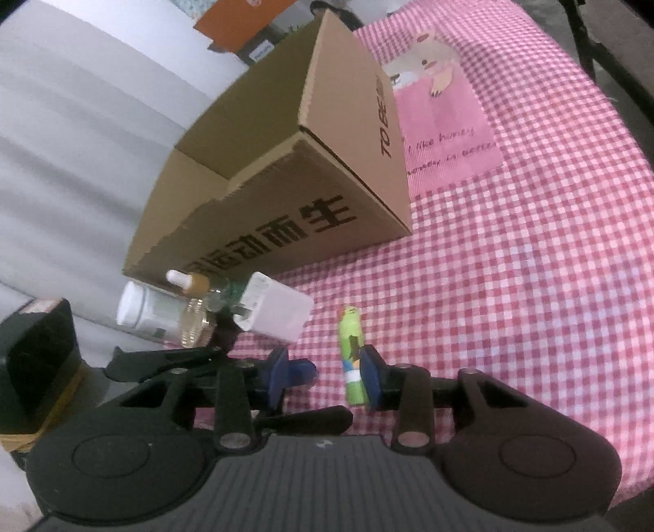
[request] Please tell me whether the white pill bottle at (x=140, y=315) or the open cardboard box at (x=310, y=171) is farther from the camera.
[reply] the white pill bottle
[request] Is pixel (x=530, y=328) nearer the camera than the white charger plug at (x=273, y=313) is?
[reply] yes
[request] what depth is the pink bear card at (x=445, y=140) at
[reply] around 21.4 centimeters
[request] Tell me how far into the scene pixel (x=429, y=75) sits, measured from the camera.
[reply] around 24.7 centimeters
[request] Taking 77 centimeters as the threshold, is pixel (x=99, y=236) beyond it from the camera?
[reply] yes
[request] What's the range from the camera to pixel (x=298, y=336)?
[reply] around 24.4 centimeters
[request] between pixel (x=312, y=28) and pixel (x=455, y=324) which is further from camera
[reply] pixel (x=312, y=28)
